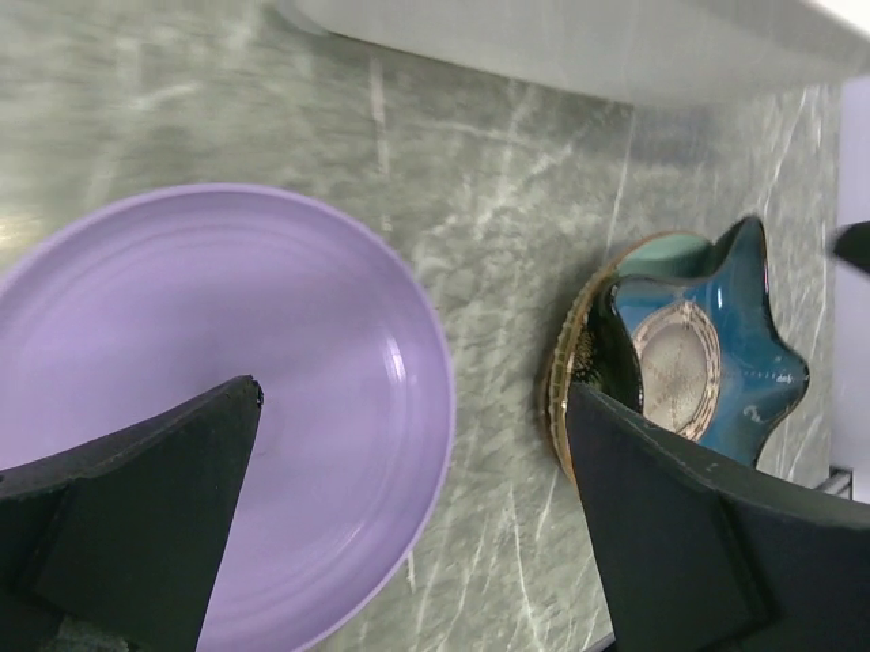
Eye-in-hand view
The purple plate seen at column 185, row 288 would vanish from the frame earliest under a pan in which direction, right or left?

right

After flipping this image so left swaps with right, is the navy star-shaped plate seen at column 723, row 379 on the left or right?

left

